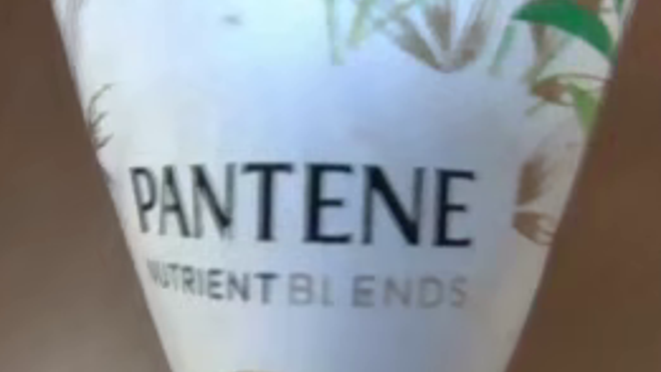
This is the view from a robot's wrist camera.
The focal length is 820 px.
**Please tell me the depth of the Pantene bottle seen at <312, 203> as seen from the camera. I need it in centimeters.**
6.0 centimeters

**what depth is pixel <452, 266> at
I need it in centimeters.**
6.1 centimeters

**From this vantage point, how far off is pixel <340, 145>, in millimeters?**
60 millimeters

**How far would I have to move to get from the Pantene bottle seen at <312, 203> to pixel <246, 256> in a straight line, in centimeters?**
0.7 centimeters

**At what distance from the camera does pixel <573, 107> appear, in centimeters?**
6.4 centimeters

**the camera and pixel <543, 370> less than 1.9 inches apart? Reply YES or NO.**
NO

